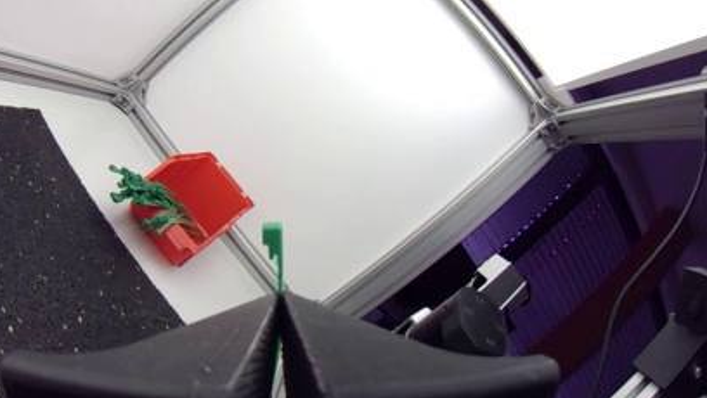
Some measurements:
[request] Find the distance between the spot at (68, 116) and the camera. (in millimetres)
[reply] 558
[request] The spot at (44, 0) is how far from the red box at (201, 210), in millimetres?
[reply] 499
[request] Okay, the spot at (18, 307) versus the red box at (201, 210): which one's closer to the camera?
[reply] spot at (18, 307)
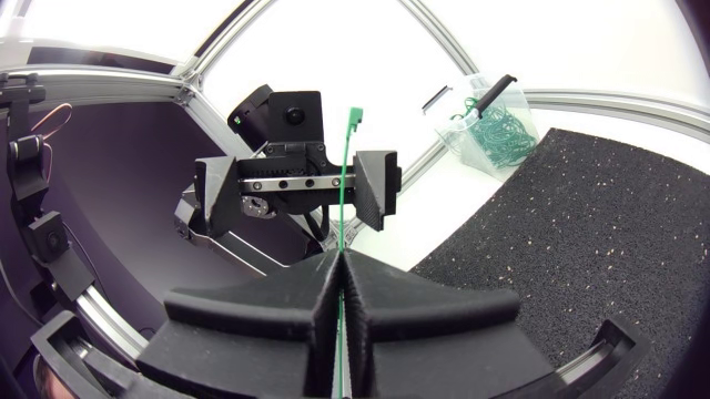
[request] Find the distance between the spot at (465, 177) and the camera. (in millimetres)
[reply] 579
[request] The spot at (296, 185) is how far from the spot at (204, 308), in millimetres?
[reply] 158
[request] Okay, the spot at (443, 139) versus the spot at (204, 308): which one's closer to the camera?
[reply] spot at (204, 308)
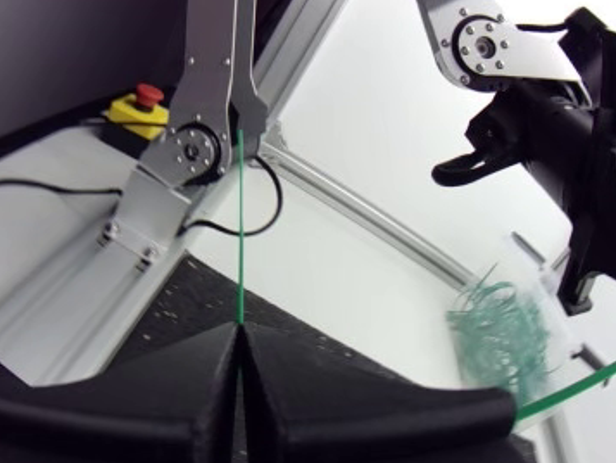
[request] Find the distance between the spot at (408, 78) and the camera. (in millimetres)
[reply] 647
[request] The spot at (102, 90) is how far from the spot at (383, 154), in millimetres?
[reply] 1814
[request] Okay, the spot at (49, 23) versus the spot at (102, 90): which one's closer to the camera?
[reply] spot at (49, 23)
